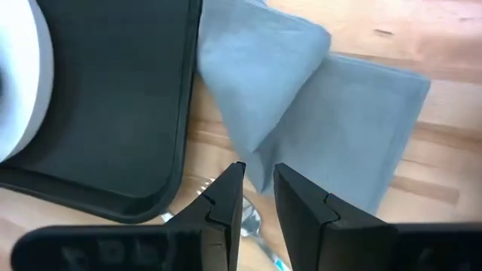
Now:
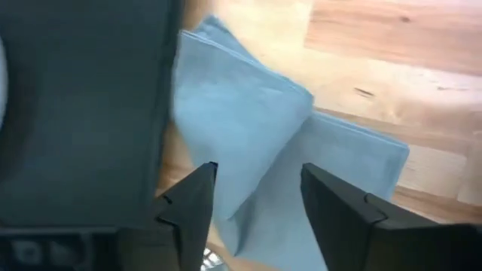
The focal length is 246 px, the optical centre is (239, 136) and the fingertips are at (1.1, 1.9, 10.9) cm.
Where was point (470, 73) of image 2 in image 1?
out of view
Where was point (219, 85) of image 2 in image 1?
[241, 36]
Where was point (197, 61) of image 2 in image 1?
[220, 13]
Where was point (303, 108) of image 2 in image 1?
[320, 45]
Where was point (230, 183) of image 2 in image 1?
[253, 123]
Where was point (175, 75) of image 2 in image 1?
[200, 31]
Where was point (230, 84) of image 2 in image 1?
[250, 31]
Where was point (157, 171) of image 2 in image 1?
[186, 126]
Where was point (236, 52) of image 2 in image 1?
[256, 1]
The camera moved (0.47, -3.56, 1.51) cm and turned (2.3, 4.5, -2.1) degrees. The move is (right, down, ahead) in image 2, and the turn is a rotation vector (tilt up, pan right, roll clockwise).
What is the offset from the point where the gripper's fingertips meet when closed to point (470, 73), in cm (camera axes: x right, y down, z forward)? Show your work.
In image 1: out of view, so can't triangulate
Depth by eye ~ 16.8 cm
Right of the camera ~ 16.0 cm
Down from the camera ~ -4.3 cm
Offset = (right, down, depth) - fingertips = (16.0, -4.3, 16.8) - (1.1, 1.9, 10.9) = (14.9, -6.2, 5.9) cm
Would closing now pinch that exact spot? no
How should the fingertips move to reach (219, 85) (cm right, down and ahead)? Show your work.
In image 1: (241, 36)
Lens distortion: small
Without the rotation = (241, 36) rotated by (-2.3, -4.5, 2.1) degrees = (225, 47)
Shift in y = 47 - 85 = -38 px
Pixels from centre = 47 - 136 = -89 px
Depth = (focal length * move down - pixels from centre * move ahead) / shift = (246 * (-3.56) - (-89) * 1.51) / (-38) = (-875.76 - (-134.39)) / (-38) = -741.37 / (-38) = 19.5 cm
Right of the camera = (x - centre x) * depth / focal length = (219 - 239) * 19.5 / 246 = -1.6 cm
Down from the camera = (y - centre y) * depth / focal length = (85 - 136) * 19.5 / 246 = -4.0 cm
Offset = (right, down, depth) - fingertips = (-1.6, -4.0, 19.5) - (1.1, 1.9, 10.9) = (-2.7, -5.9, 8.6) cm
Would closing now pinch that exact spot? no
